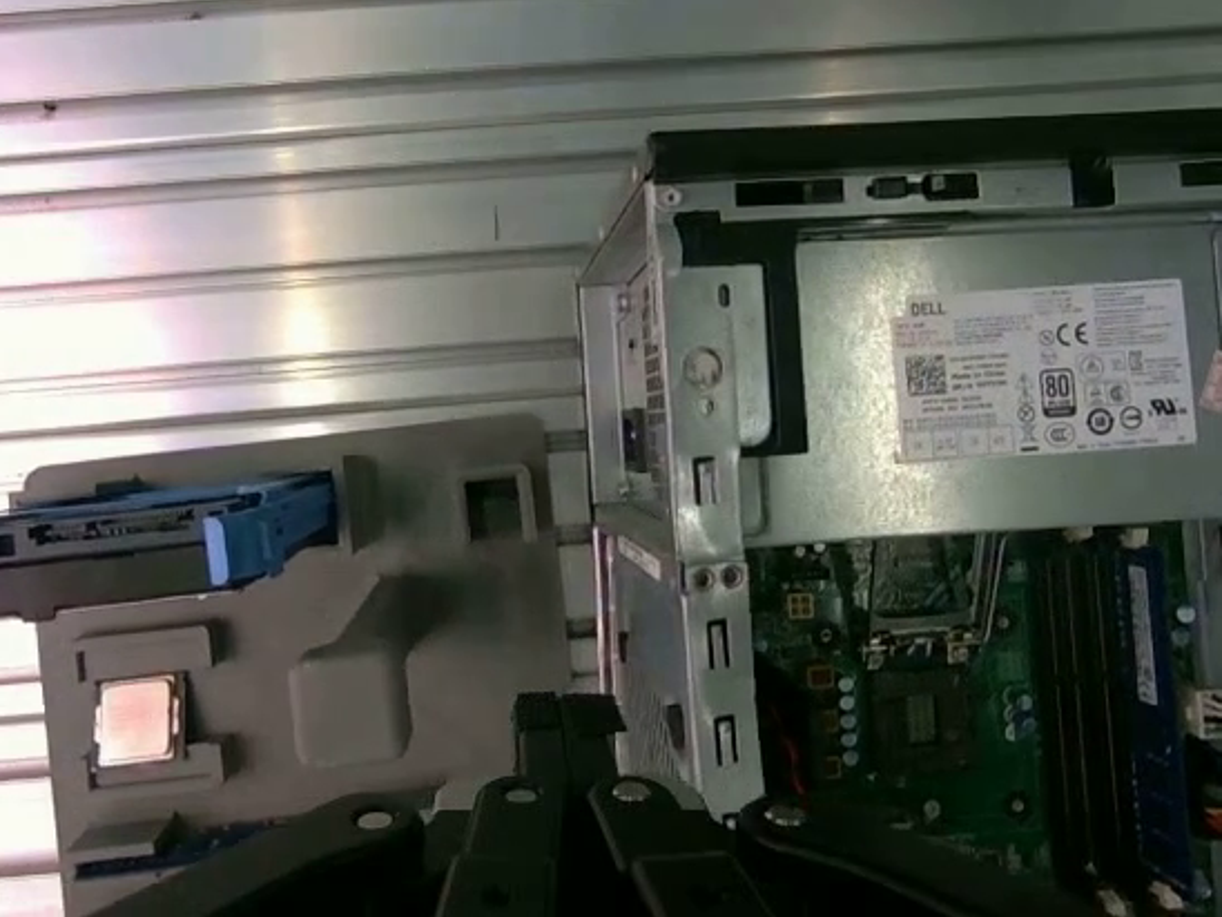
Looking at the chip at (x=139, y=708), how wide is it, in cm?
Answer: My estimate is 3.4 centimetres.
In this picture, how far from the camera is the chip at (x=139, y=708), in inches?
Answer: 14.0 inches from the camera.
